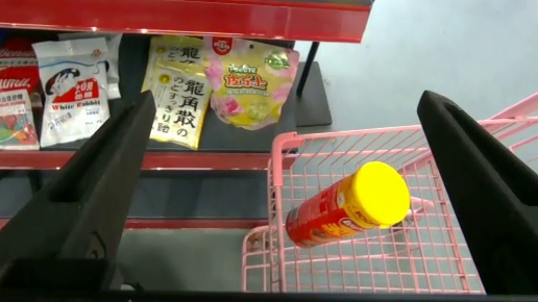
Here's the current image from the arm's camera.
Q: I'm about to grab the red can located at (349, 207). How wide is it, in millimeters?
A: I'd estimate 63 mm.
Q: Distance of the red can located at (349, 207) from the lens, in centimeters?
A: Around 37.6 cm.
